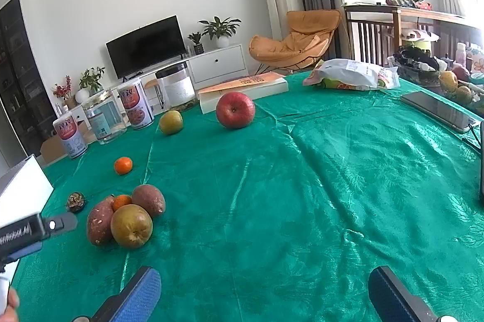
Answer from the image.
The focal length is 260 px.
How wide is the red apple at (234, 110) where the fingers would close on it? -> roughly 68 millimetres
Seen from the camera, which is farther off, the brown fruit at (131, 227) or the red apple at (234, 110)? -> the red apple
